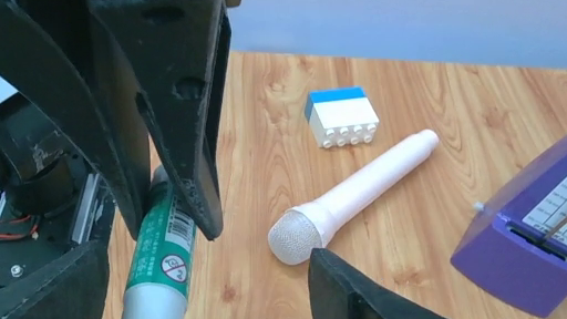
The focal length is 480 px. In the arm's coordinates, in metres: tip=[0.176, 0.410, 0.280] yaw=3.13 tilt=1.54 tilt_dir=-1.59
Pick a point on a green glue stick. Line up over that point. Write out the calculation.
Green glue stick: pixel (160, 271)
Going straight down, the gripper lands at: (206, 255)
Gap right in the picture ≈ -0.014 m
Gap up in the picture ≈ -0.009 m
Picture right, in the arm's axes = (cos(yaw), sin(yaw)) = (cos(3.13), sin(3.13)) = (-1.000, 0.012)
Picture up, in the arm's axes = (-sin(yaw), cos(yaw)) = (-0.012, -1.000)
Move = gap right × picture right + gap up × picture up = -0.014 × (-1.000, 0.012) + (-0.009) × (-0.012, -1.000) = (0.014, 0.009) m
Target = tip + move = (0.176, 0.410) + (0.014, 0.009) = (0.190, 0.419) m
Distance to move = √(0.014² + 0.009²) = 0.017 m
Lined up before moving (within 0.02 m)? 0.017 < 0.02, so yes
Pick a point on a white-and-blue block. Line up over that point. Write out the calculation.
White-and-blue block: pixel (339, 111)
Going straight down, the gripper lands at: (206, 255)
Gap right in the picture ≈ 0.144 m
Gap up in the picture ≈ 0.321 m
Picture right, in the arm's axes = (cos(yaw), sin(yaw)) = (cos(3.13), sin(3.13)) = (-1.000, 0.012)
Picture up, in the arm's axes = (-sin(yaw), cos(yaw)) = (-0.012, -1.000)
Move = gap right × picture right + gap up × picture up = 0.144 × (-1.000, 0.012) + 0.321 × (-0.012, -1.000) = (-0.148, -0.319) m
Target = tip + move = (0.176, 0.410) + (-0.148, -0.319) = (0.028, 0.091) m
Distance to move = √((-0.148)² + (-0.319)²) = 0.352 m
Lined up before moving (within 0.02 m)? 0.352 ≥ 0.02, so no
